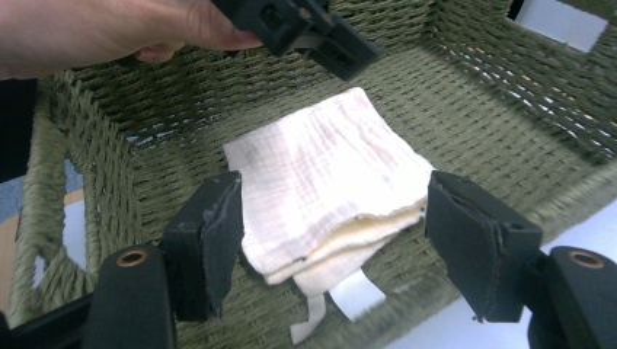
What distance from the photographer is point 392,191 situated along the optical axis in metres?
0.226

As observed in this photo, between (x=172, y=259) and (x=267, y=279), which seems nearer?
(x=172, y=259)

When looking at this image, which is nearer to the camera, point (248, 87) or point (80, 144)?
point (80, 144)

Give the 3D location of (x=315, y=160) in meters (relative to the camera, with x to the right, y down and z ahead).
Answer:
(0.006, -0.011, 0.260)

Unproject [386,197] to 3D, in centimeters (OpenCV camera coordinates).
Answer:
(5.6, 1.6, 22.5)

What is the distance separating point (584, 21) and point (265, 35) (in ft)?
5.603

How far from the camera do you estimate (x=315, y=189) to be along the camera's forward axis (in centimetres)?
24.5

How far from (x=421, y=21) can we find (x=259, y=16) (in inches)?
11.76

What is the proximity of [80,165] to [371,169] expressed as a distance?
0.198 meters

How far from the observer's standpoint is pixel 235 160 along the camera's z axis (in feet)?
0.834

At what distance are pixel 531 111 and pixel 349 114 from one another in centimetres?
18.6

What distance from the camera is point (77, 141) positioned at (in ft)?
0.656

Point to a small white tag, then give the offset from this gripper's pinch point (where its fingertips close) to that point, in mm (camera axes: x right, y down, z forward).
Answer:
(357, 295), offset (24, 74, 95)

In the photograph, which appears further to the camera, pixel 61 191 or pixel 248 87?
pixel 248 87

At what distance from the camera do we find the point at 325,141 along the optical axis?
0.875 ft

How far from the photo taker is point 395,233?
222mm

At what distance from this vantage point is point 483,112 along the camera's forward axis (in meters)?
0.313

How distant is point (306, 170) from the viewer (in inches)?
10.09

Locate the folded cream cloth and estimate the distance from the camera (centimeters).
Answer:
(328, 181), 24.6 centimeters
